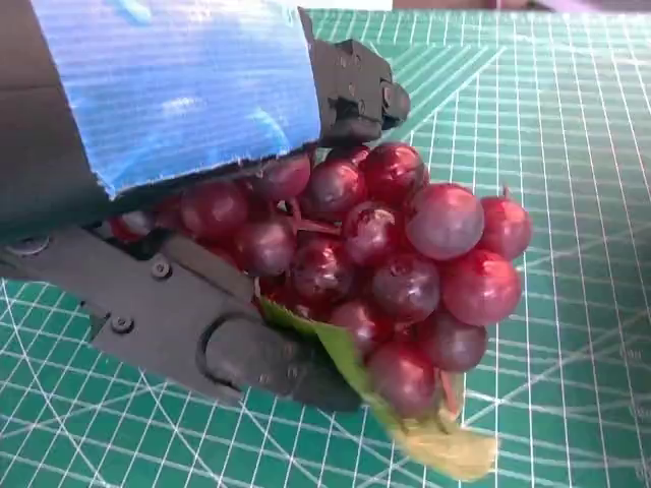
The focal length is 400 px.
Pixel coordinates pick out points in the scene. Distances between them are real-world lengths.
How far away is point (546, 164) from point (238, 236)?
5.77 inches

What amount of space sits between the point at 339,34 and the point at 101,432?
25.1 centimetres

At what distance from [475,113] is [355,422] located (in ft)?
0.527

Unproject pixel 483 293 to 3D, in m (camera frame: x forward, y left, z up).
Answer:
(0.092, -0.037, -0.011)

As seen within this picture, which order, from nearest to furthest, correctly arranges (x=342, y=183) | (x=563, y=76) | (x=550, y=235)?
(x=342, y=183) < (x=550, y=235) < (x=563, y=76)

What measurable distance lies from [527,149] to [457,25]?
119 mm

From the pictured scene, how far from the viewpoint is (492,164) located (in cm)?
18.1

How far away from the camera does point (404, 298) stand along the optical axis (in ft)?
0.319

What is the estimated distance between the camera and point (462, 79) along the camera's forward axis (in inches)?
8.64

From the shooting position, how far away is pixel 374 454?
116mm

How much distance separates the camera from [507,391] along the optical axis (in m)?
0.123

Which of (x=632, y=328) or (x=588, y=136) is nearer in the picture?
(x=632, y=328)

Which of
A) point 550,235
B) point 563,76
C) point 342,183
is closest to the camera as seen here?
point 342,183

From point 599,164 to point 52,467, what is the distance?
0.779 feet

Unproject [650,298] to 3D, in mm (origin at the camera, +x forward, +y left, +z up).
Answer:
(137, -113, -18)

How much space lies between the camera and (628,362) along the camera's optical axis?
0.125 metres

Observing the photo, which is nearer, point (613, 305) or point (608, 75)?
point (613, 305)

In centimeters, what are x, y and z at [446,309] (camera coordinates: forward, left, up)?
(9.9, -3.0, -1.6)

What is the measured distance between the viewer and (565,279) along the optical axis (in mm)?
144

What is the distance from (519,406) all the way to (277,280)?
0.272ft

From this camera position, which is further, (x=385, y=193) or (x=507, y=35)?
(x=507, y=35)

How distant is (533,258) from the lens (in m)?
0.150

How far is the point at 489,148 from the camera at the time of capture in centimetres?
18.7
